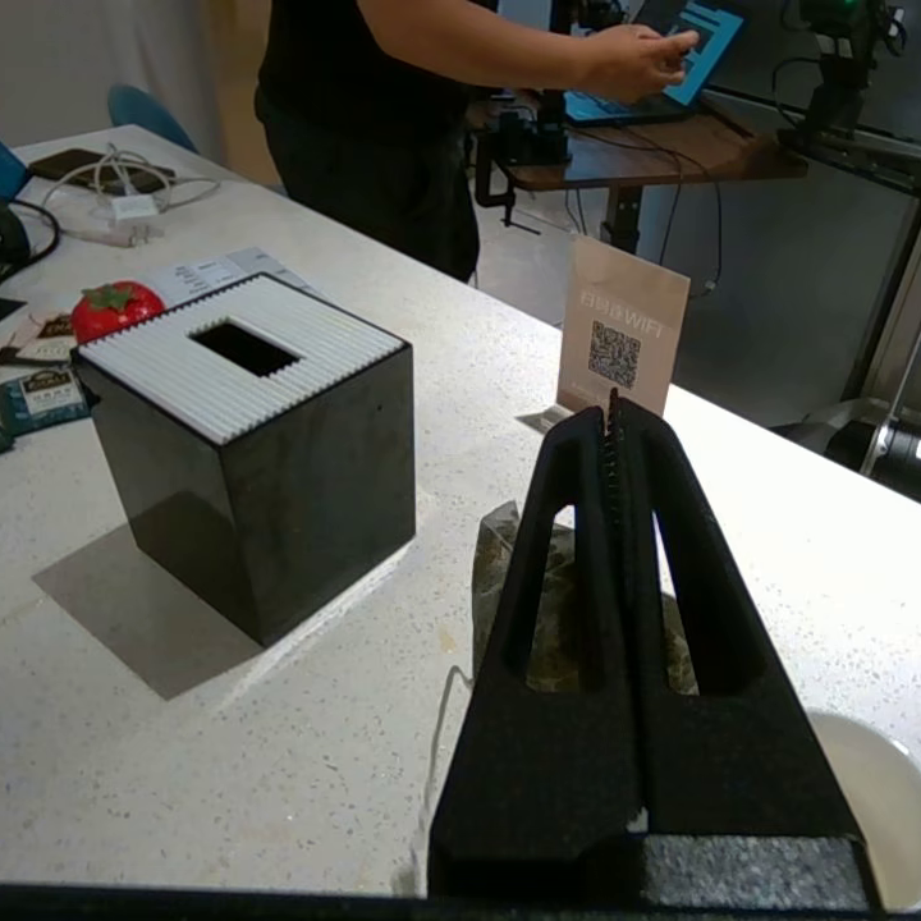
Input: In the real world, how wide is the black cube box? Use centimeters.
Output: 20.1 cm.
